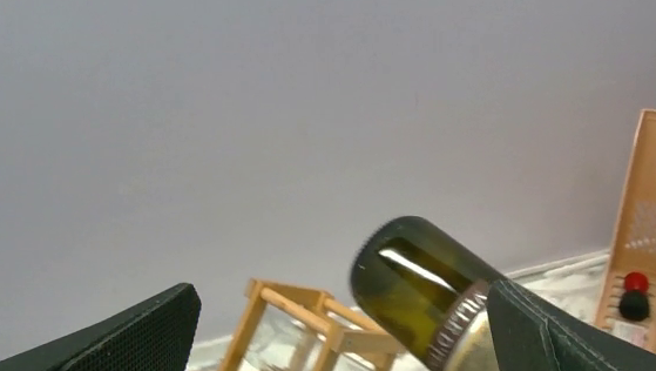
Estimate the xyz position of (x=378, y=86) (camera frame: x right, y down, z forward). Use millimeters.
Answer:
(64, -121, 635)

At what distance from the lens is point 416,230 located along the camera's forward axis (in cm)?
32.1

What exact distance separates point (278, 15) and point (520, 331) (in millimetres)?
521

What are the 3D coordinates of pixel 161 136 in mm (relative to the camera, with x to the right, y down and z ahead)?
(-195, -56, 623)

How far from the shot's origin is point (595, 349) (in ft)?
0.284

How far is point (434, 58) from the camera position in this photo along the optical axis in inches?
24.80

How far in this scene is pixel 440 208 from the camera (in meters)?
0.740

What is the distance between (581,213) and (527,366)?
2.530 ft

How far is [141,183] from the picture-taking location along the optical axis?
0.647 metres

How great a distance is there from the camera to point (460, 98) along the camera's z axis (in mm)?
661

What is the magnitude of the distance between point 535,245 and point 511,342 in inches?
29.38

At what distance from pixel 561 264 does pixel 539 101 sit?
29.1 cm

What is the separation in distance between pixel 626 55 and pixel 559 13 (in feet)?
0.423

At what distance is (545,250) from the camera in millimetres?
814

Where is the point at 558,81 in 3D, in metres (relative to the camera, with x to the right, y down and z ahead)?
(0.310, -0.140, 0.672)

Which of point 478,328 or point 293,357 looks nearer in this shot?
point 478,328

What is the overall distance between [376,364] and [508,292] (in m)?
0.408

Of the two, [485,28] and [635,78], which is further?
[635,78]

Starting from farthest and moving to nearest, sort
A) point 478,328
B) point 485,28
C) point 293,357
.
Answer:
point 485,28 > point 293,357 > point 478,328

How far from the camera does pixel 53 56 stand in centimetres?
56.4

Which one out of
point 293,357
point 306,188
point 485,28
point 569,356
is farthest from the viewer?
point 306,188

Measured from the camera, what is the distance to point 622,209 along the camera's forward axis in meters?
0.667

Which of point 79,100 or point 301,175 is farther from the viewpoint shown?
point 301,175
